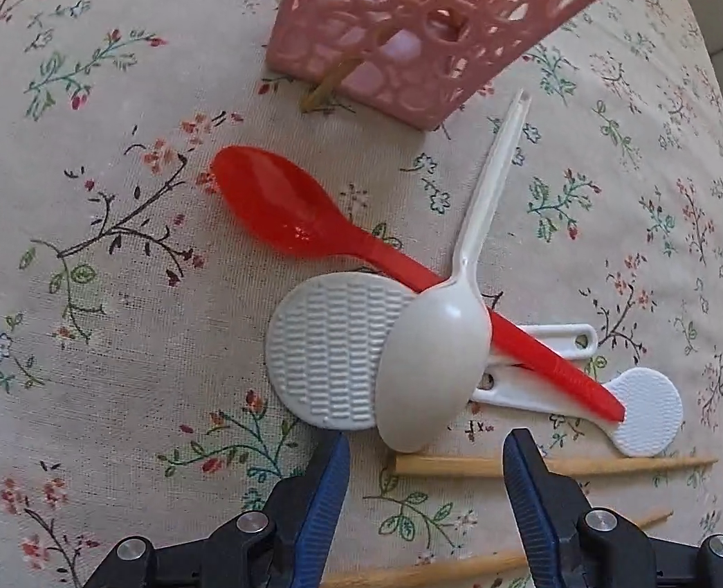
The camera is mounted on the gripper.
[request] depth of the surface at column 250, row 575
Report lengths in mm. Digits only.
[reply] 64
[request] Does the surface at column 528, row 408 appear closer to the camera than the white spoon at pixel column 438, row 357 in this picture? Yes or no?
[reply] no
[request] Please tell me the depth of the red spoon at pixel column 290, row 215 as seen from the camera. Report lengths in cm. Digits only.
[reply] 12.3
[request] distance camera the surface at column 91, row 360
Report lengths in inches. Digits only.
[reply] 4.1
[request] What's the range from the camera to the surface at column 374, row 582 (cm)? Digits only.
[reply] 11.6
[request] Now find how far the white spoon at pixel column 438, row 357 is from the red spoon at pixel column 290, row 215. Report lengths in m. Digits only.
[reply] 0.060
